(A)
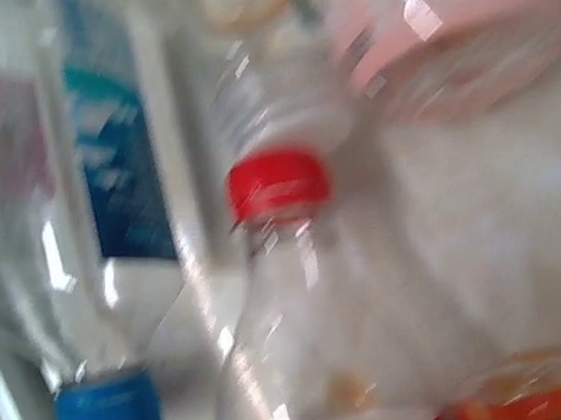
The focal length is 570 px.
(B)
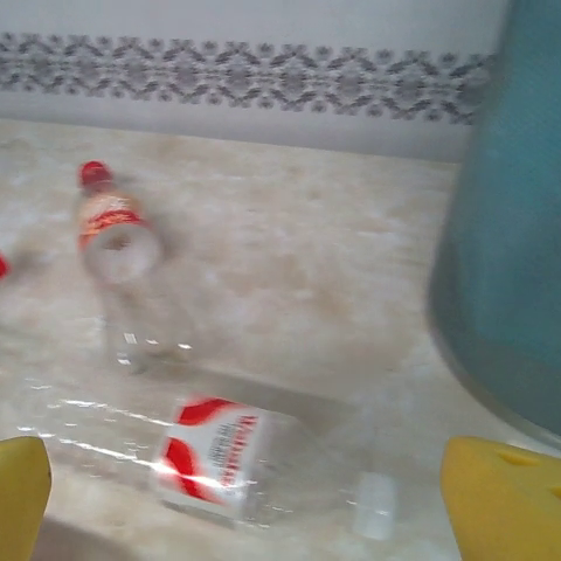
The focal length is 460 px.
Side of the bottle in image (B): left.
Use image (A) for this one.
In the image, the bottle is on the left.
